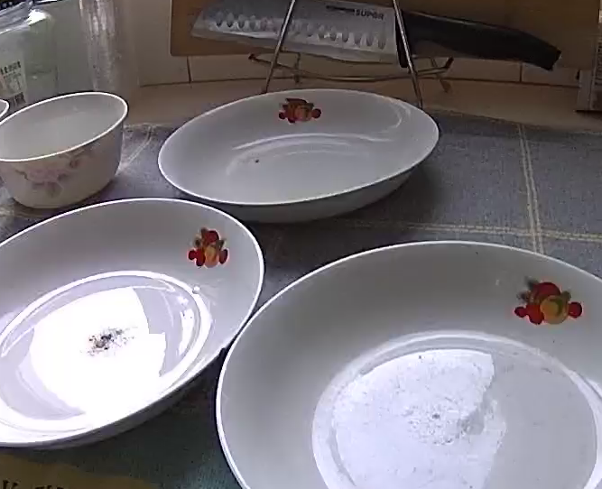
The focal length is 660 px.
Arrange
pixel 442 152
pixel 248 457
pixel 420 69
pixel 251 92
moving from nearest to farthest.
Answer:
pixel 248 457 < pixel 442 152 < pixel 420 69 < pixel 251 92

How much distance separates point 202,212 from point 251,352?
0.377 ft

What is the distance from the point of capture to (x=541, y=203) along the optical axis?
39.7 centimetres

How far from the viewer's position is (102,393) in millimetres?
283

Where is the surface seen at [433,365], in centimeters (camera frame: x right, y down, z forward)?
(5.6, 5.1, 27.6)

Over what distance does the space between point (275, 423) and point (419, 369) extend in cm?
6.8

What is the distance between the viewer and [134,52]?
0.613 meters

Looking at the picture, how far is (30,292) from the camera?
1.143ft

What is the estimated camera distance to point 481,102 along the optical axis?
556 mm

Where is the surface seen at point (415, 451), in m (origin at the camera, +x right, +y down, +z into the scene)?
(0.042, 0.077, 0.240)

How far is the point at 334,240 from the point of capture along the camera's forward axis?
378 mm

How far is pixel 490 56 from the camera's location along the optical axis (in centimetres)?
48.6

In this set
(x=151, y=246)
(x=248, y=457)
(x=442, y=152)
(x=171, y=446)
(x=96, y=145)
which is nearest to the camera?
(x=248, y=457)

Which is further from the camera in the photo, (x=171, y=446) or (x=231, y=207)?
(x=231, y=207)

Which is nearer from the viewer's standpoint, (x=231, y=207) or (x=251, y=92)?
(x=231, y=207)

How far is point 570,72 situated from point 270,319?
1.452 ft

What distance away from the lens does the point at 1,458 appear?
26.3 cm

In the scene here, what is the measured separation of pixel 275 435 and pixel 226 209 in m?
0.161

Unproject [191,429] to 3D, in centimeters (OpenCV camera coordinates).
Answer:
(-4.6, 7.4, 26.6)

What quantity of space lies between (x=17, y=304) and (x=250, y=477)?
19.8 centimetres

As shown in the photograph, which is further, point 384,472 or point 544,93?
point 544,93

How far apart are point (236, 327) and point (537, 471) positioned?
13.4cm

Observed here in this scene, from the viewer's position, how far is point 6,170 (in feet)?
1.357
